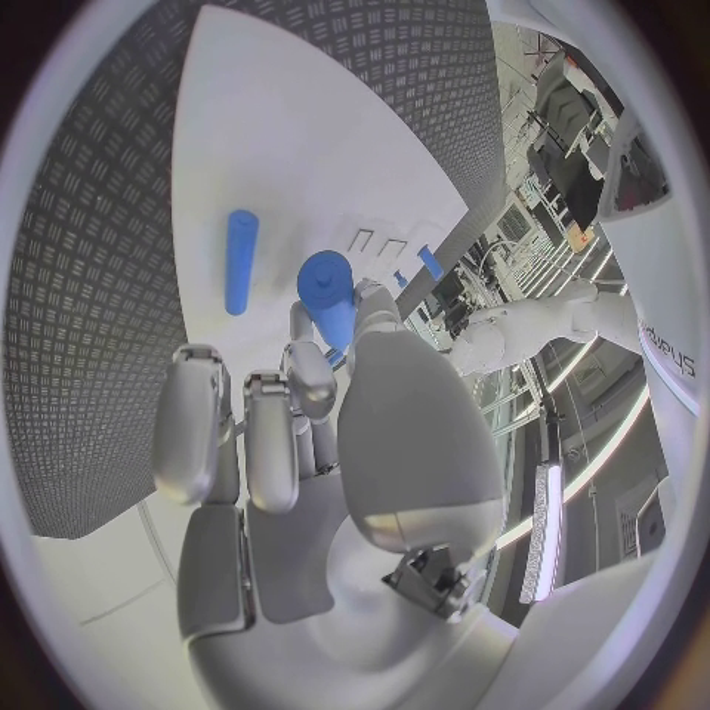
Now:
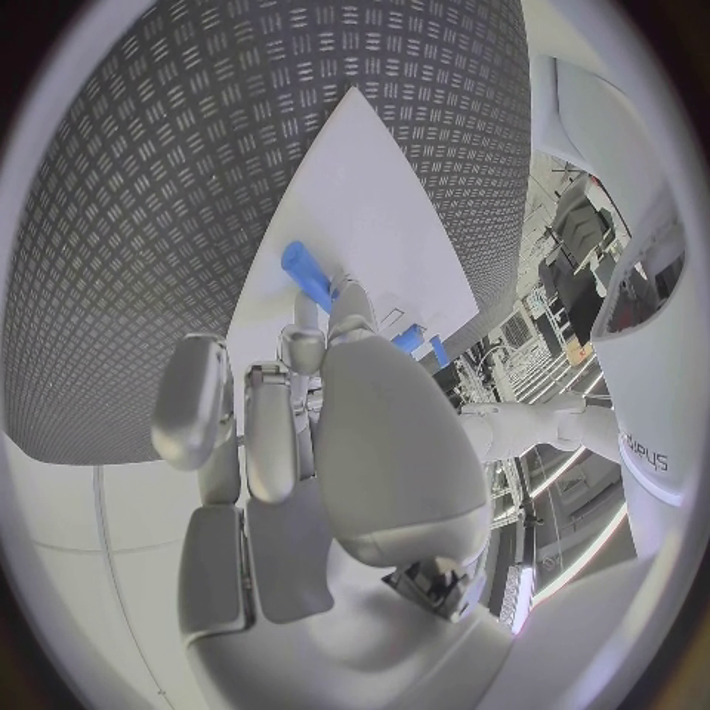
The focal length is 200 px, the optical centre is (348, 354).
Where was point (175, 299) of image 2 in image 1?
[128, 328]
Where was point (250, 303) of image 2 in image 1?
[200, 293]
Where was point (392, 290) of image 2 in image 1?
[357, 212]
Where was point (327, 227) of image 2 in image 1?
[247, 172]
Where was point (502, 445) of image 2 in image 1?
[515, 349]
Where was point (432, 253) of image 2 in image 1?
[395, 155]
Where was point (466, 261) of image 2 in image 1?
[441, 155]
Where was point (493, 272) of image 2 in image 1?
[476, 164]
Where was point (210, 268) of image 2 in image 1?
[145, 281]
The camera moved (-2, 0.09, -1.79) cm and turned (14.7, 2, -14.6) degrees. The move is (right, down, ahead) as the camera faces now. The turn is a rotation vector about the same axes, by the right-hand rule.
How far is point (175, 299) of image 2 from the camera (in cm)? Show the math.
Match in image 1: (128, 328)
Lens distortion: too large to triangulate
Depth by eye ≈ 8.8 cm
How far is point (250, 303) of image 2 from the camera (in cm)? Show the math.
Match in image 1: (200, 293)
Lens distortion: too large to triangulate
Depth by eye ≈ 11.6 cm
